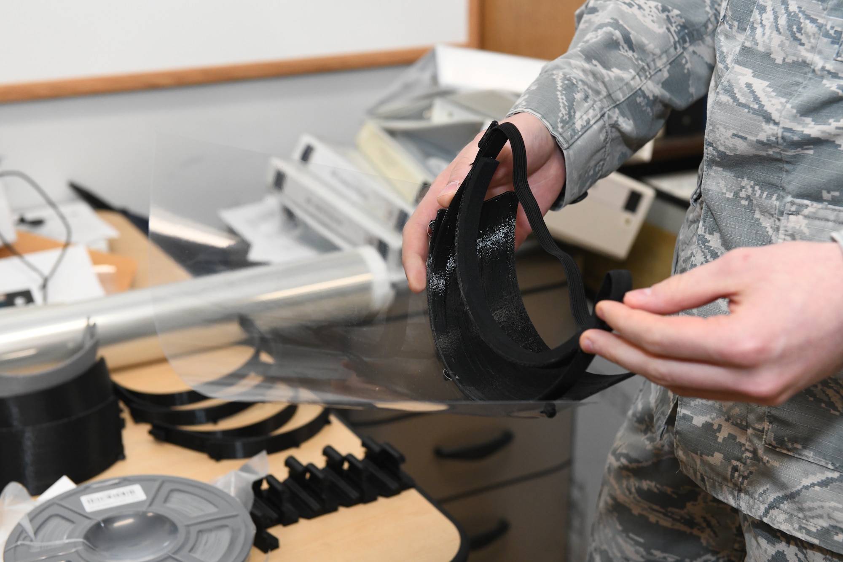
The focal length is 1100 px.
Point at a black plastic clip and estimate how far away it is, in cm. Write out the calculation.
Position in the image: (385, 467)
Endpoints: (366, 437), (399, 492)
Span in pixels = sqrt((399 - 366)^2 + (492 - 437)^2) = 64 px
Real span: about 5.3 cm
Distance = focal length * real span / span in pixels = 1100 * 5.3 / 64 = 91.1 cm
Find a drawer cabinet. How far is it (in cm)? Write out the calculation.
Position in the image: (473, 448)
Endpoints: (358, 433), (569, 448)
Span in pixels = sqrt((569 - 358)^2 + (448 - 433)^2) = 212 px
Real span: about 26.0 cm
Distance = focal length * real span / span in pixels = 1100 * 26.0 / 212 = 134.9 cm
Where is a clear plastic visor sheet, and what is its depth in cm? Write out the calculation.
Position in the image: (294, 287)
Endpoints: (152, 196), (560, 408)
Span in pixels = sqrt((560 - 152)^2 + (408 - 196)^2) = 460 px
Real span: about 35.8 cm
Distance = focal length * real span / span in pixels = 1100 * 35.8 / 460 = 85.6 cm
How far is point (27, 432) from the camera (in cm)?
86.4
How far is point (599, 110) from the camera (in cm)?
81.3
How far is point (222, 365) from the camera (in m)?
0.813
